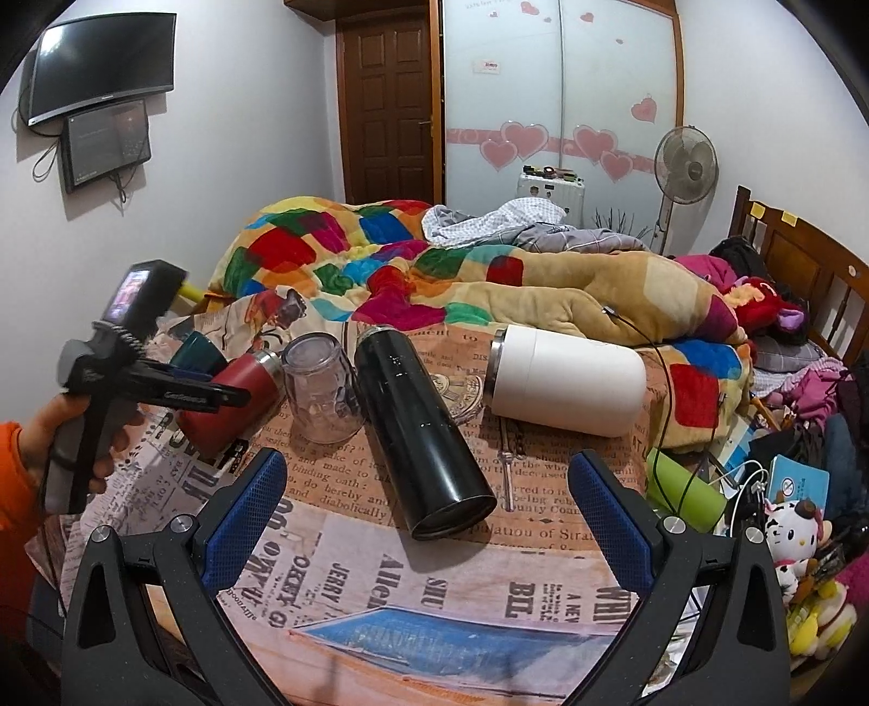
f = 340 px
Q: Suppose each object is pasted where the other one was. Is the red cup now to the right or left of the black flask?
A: Right.
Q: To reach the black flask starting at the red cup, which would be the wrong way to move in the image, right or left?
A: Left.
